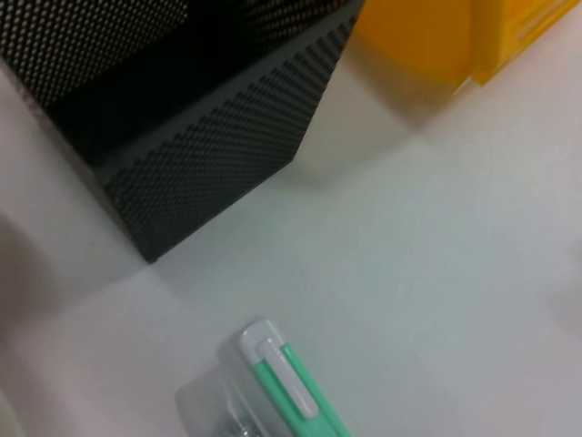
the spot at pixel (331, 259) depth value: 21.9 centimeters
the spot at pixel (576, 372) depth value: 22.0 centimeters
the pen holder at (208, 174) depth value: 16.0 centimeters
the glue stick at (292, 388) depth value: 20.2 centimeters
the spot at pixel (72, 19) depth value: 18.2 centimeters
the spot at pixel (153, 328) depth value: 20.3 centimeters
